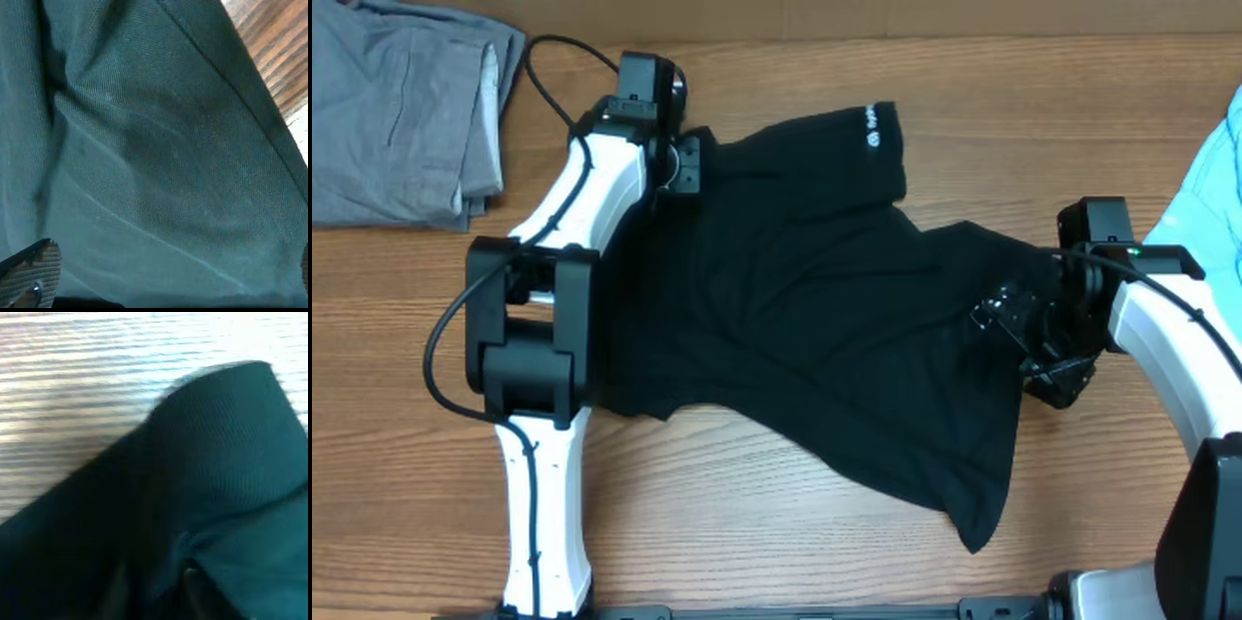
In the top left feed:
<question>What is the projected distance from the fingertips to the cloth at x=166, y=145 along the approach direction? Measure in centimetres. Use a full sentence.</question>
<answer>Along the gripper's pointing direction, the cloth at x=166, y=145 lies ahead of the fingertips by 5.7 centimetres.</answer>
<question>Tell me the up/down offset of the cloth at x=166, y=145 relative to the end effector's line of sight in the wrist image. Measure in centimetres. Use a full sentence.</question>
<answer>In the end effector frame, the vertical misalignment between the approach axis and the cloth at x=166, y=145 is 1.7 centimetres up.</answer>
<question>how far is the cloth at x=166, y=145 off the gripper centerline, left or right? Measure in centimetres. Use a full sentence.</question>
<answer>The arm's lateral step to align the jaws with the cloth at x=166, y=145 is 0.7 centimetres to the left.</answer>
